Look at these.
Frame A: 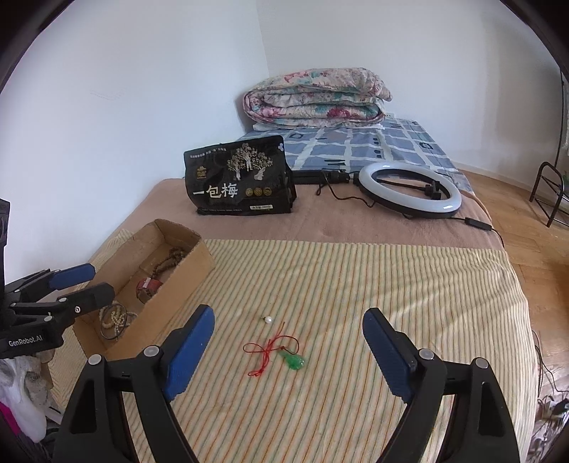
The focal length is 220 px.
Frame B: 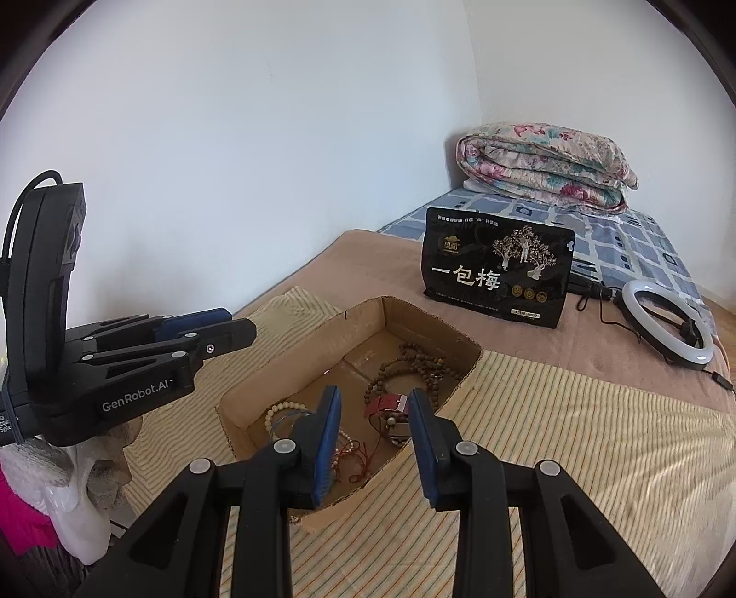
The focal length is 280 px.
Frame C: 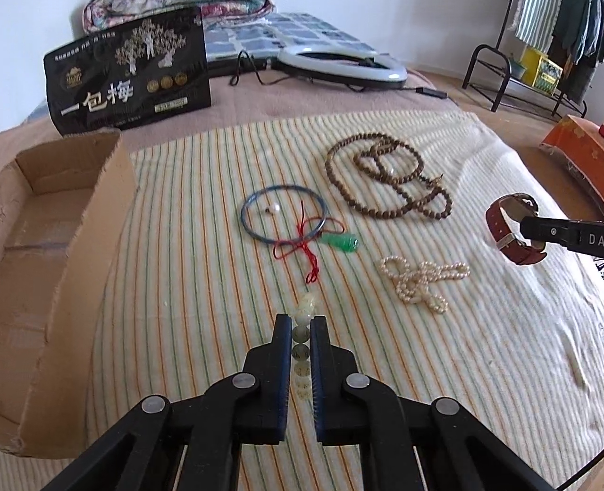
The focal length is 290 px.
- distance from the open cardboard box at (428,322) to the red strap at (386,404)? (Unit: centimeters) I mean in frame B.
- 12.9cm
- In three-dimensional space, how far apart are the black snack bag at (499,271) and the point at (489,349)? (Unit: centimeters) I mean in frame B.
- 12.0cm
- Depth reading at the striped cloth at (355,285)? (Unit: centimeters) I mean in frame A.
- 28.2cm
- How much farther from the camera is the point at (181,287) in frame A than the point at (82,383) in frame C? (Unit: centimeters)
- 15.6cm
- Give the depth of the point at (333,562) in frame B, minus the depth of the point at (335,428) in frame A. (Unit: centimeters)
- 2.6cm
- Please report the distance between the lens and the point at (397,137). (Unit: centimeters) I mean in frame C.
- 33.3cm
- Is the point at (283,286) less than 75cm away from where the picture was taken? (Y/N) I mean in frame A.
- Y
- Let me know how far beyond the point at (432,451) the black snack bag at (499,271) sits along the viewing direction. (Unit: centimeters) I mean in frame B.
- 31.3cm
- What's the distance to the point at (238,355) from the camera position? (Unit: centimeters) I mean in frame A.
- 23.4cm
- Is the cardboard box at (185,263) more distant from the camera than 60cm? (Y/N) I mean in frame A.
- N
